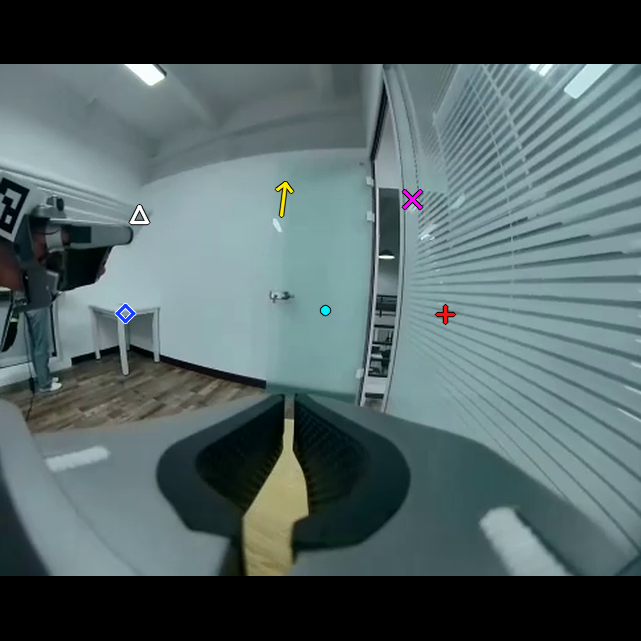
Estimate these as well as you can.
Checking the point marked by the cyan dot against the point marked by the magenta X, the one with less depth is the point marked by the magenta X.
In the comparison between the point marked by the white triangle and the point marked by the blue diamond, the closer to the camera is the point marked by the blue diamond.
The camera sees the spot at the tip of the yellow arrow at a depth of 163 cm.
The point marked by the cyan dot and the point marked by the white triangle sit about 275 cm from each other.
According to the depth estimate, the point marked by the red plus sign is 51 cm from the camera.
